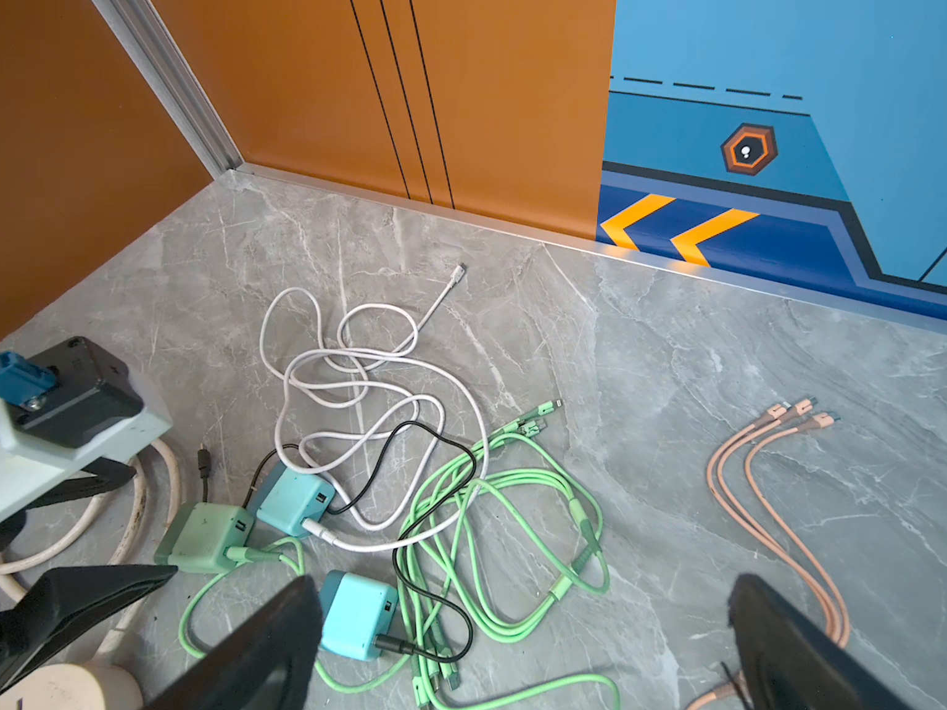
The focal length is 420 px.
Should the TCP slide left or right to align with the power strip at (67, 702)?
Left.
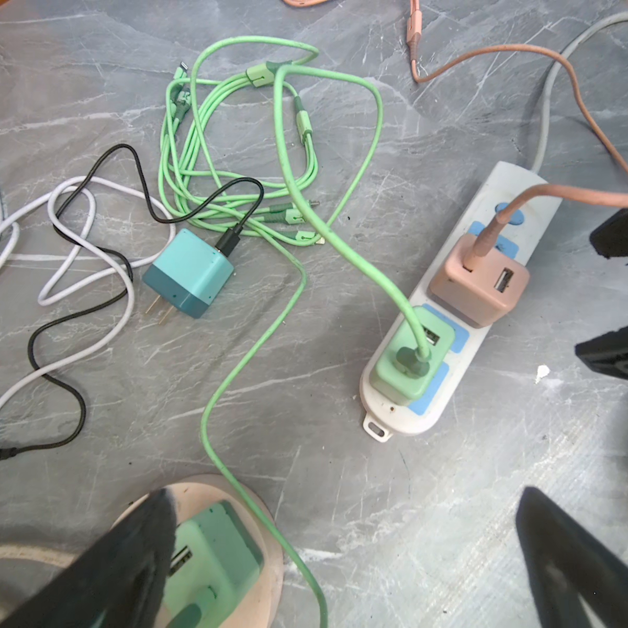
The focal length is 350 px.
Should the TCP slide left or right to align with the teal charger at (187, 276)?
Left.
